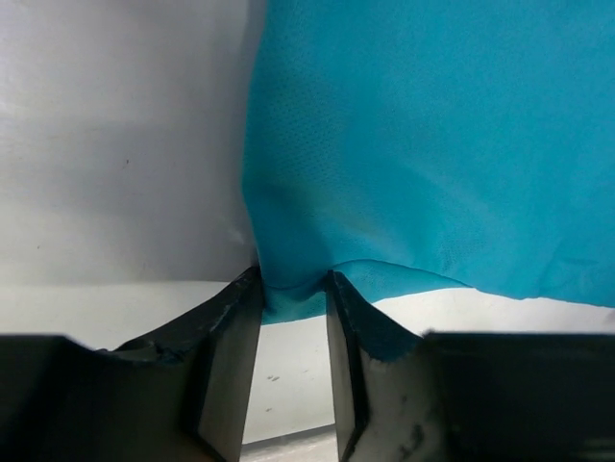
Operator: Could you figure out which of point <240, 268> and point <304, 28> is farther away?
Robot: point <240, 268>
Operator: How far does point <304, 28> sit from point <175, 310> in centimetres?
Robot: approximately 10.9 cm
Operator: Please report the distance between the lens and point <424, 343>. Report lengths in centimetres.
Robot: approximately 3.4 cm
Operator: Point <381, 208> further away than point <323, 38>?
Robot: yes
